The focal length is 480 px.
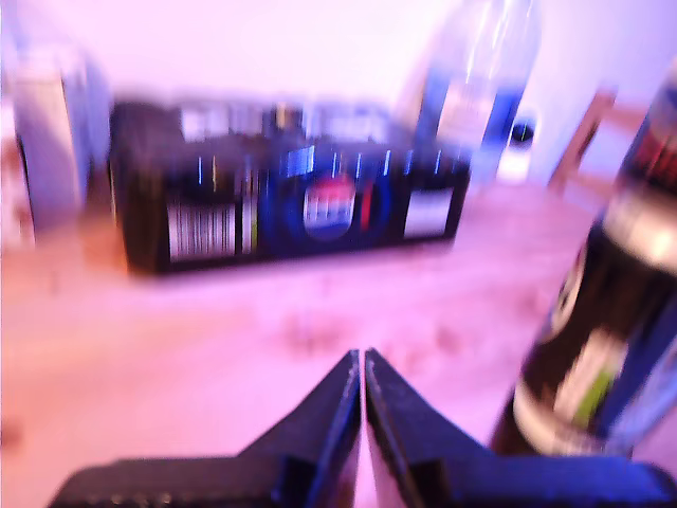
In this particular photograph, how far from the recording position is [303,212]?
49.2cm

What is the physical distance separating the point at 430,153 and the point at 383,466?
0.51 metres

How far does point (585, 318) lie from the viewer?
207 millimetres

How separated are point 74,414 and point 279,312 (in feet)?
0.61

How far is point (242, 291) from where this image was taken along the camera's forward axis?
18.92 inches

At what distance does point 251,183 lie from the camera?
0.45 meters

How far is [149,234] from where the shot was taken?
435mm

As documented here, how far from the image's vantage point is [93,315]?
0.42 metres

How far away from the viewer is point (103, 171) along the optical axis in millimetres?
639

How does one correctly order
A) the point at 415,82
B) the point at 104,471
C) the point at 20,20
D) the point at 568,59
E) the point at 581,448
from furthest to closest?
the point at 568,59 → the point at 415,82 → the point at 20,20 → the point at 581,448 → the point at 104,471

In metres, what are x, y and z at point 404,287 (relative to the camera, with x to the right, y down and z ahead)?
(0.065, 0.030, 0.530)

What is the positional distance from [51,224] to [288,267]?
267 mm

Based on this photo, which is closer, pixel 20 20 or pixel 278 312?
pixel 278 312

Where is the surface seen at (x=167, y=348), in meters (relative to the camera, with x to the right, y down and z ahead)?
(-0.148, 0.074, 0.400)

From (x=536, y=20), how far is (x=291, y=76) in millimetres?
361

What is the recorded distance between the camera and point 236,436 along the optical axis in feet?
1.11

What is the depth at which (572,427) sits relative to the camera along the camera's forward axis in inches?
8.88

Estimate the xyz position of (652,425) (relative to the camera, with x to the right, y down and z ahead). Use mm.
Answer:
(138, 75, 216)

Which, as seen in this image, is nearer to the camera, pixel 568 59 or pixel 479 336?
pixel 479 336

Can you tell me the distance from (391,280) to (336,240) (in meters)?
0.08

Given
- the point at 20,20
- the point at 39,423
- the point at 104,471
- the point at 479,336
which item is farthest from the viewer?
the point at 20,20

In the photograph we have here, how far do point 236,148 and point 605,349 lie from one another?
38.8cm
